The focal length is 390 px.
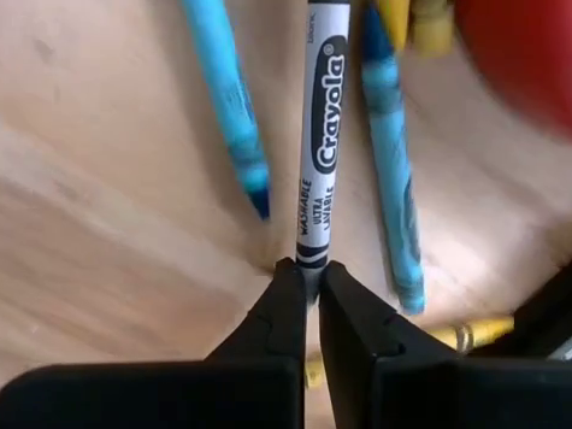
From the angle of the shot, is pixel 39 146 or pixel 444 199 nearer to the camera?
pixel 39 146

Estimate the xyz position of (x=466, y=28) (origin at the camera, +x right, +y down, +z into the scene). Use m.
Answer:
(0.042, -0.043, 0.090)

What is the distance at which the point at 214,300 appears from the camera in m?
0.12

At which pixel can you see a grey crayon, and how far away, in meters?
(323, 140), 0.086 meters

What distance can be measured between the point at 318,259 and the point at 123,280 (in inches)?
2.23

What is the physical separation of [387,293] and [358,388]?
0.07 meters

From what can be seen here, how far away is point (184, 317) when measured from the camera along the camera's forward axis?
12.2 cm

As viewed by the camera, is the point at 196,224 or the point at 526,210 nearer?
the point at 196,224

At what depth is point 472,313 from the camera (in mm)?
145

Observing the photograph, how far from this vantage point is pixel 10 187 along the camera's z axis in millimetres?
94

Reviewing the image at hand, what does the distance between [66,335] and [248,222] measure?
0.07 metres

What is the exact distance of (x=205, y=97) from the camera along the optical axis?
0.09 meters

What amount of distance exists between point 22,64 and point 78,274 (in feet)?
0.18

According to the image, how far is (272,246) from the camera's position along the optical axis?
11.6 centimetres

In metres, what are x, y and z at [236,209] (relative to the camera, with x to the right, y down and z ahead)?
(-0.014, -0.002, 0.108)

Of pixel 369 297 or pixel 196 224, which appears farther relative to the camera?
pixel 196 224

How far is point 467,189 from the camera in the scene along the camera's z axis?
12.0 centimetres

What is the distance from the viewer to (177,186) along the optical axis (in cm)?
10.2
